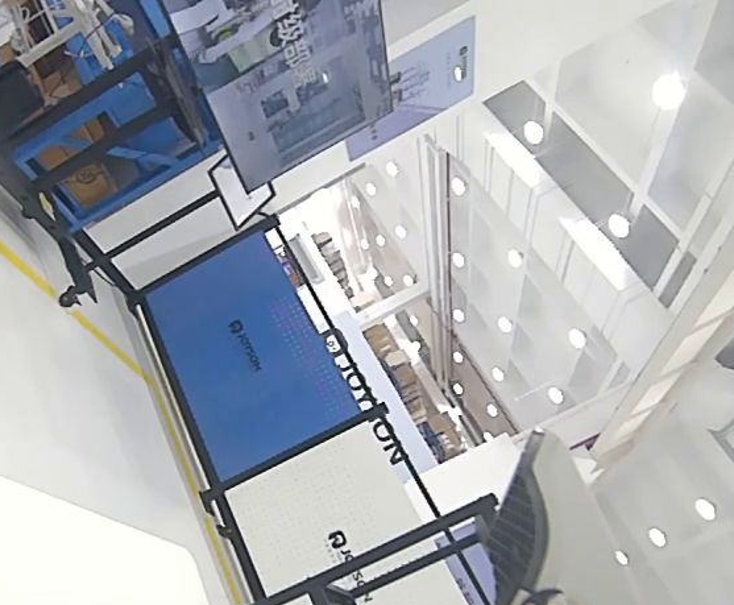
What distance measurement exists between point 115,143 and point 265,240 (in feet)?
4.68

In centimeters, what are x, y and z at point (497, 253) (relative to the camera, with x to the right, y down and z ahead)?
(108.9, -39.5, 590.5)

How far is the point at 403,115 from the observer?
3.88m

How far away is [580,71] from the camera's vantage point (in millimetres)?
4873

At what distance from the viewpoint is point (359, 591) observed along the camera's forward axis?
1.38 m

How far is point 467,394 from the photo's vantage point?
19.323 feet

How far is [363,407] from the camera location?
11.284 ft

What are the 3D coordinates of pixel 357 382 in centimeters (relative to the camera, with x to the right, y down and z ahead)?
(-4.6, 43.8, 353.1)

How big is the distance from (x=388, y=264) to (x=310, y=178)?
2138 mm

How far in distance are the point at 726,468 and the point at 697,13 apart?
3.28 metres

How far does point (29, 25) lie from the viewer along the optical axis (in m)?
2.68

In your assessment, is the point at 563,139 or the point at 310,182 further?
the point at 563,139

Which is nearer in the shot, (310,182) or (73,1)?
(73,1)

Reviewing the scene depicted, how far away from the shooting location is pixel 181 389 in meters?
3.67

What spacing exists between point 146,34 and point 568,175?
3486 millimetres

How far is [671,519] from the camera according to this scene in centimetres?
601.1

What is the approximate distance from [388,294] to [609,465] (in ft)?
8.48

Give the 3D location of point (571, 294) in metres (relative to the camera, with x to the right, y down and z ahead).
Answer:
(1.587, -0.039, 5.510)

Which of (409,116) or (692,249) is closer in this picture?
(409,116)

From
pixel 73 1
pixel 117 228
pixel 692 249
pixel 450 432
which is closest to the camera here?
pixel 73 1

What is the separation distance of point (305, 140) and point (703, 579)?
17.476ft

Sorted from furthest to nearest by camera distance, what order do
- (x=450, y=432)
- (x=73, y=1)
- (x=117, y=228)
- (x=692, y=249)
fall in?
(x=450, y=432), (x=692, y=249), (x=117, y=228), (x=73, y=1)

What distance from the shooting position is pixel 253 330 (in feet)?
12.38
